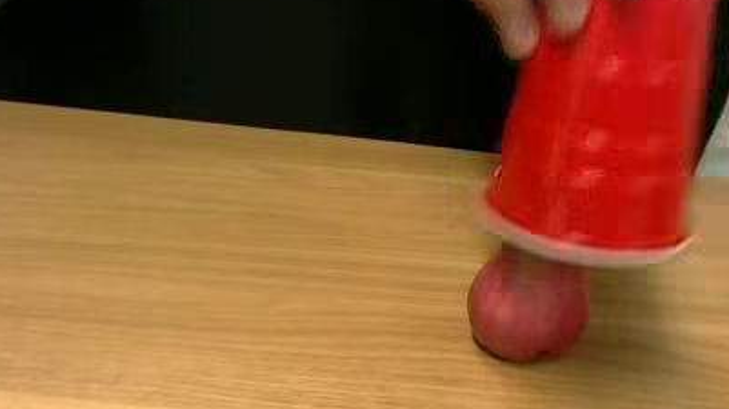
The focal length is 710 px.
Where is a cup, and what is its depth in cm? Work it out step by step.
Pixel: (600, 140)
Endpoints: (516, 91), (702, 111)
Size in the image = √((702 − 516)² + (111 − 91)²) = 187 px
Real size ≈ 7.4 cm
Depth = focal length × real size ÷ size in the image = 710 × 7.4 ÷ 187 = 28.1 cm
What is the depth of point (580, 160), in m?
0.279
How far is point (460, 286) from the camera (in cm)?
42.4
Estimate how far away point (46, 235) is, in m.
0.422
